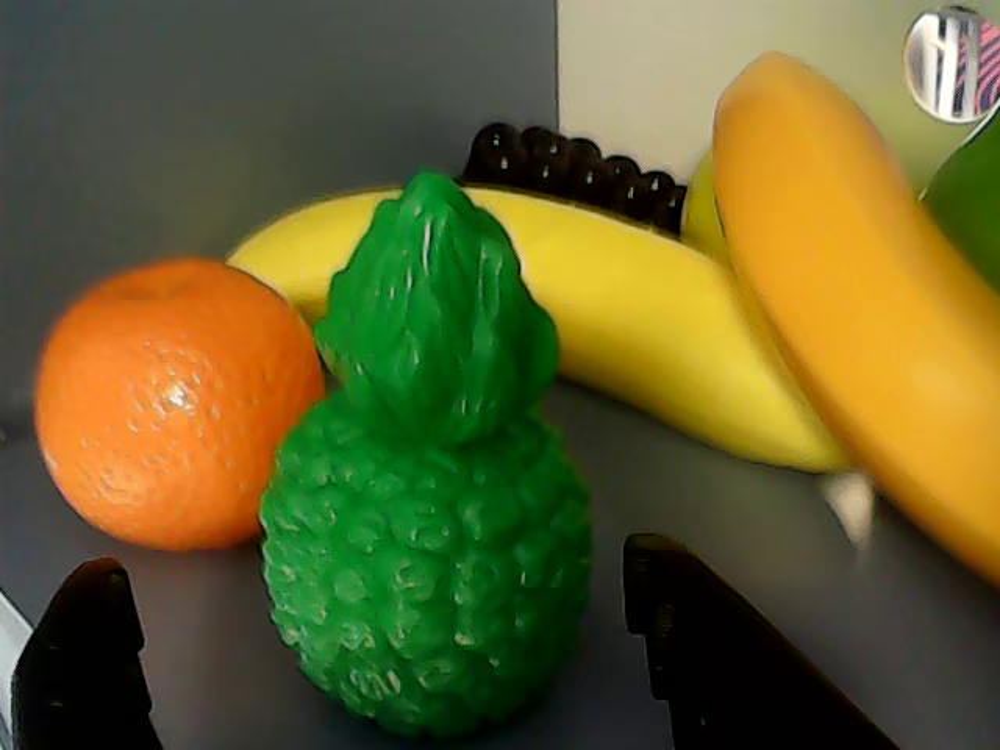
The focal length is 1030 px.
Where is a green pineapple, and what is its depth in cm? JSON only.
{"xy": [425, 516], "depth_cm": 11.0}
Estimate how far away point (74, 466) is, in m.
0.16
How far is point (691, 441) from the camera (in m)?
0.20
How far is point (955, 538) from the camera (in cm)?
14.2
